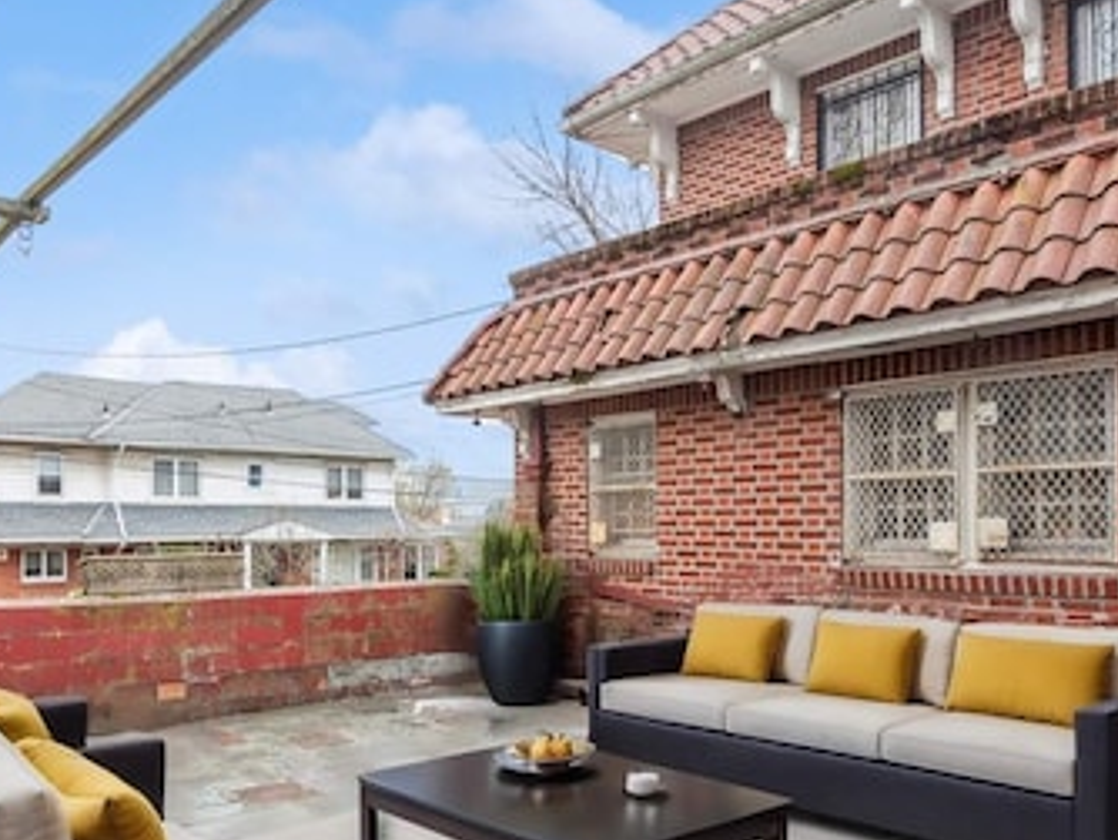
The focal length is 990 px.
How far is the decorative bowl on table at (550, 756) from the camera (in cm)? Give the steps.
Edges: (496, 755), (592, 755)
Real size ~ 36.4 cm
Size in the image = 592 - 496 = 96 px
Distance from the camera = focal length * real size / size in the image = 990 * 36.4 / 96 = 375.4 cm
